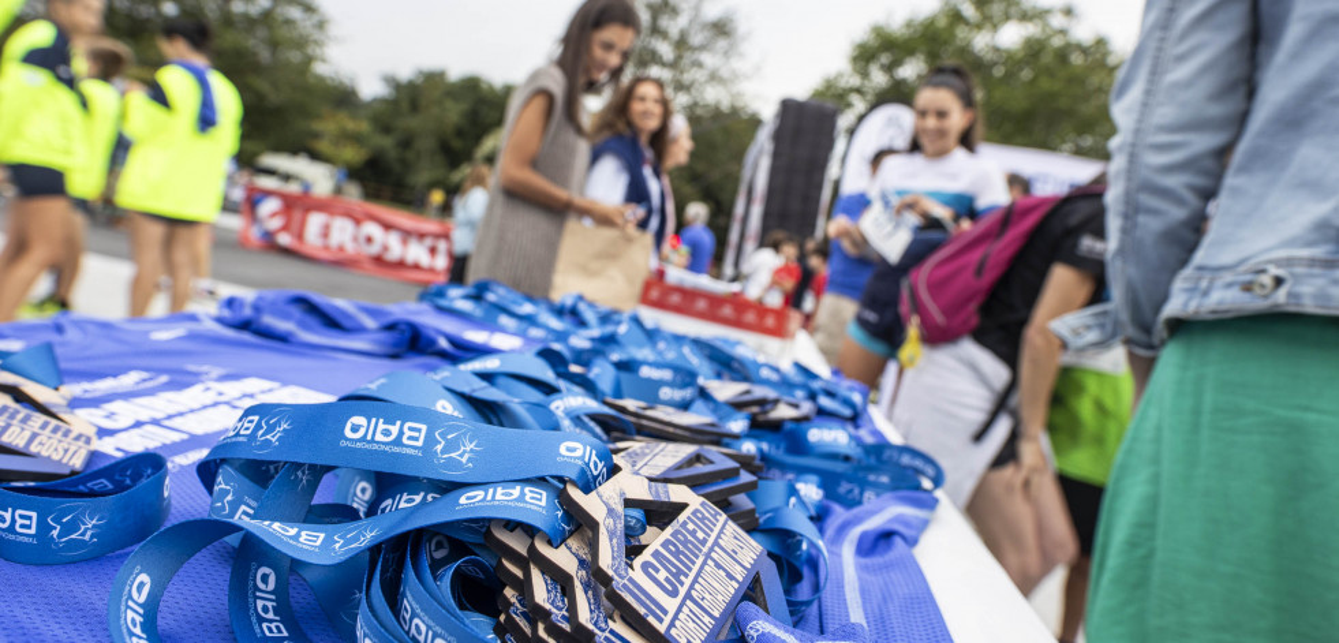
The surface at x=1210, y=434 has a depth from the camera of 108.3 centimeters.
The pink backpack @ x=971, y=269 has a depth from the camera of 203.7 centimeters.
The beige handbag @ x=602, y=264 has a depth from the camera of 230.6 centimeters.
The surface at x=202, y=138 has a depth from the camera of 313.6 centimeters.
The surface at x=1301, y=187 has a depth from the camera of 103.4 centimeters.
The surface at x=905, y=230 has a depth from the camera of 245.8 centimeters.
